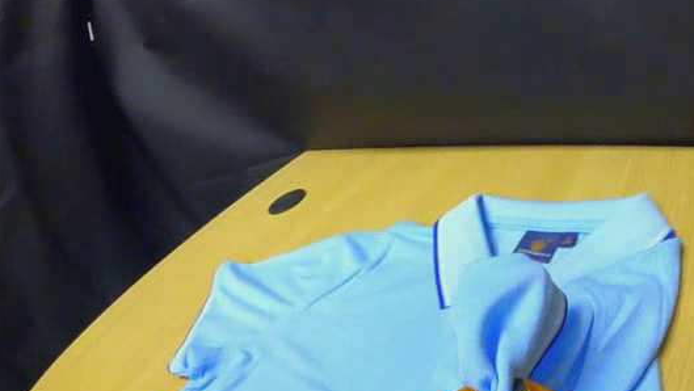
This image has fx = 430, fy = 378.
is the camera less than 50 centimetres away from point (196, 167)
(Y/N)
N.
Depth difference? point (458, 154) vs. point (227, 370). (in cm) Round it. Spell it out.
Sixteen centimetres.
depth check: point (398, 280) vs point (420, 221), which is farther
Point (420, 221).
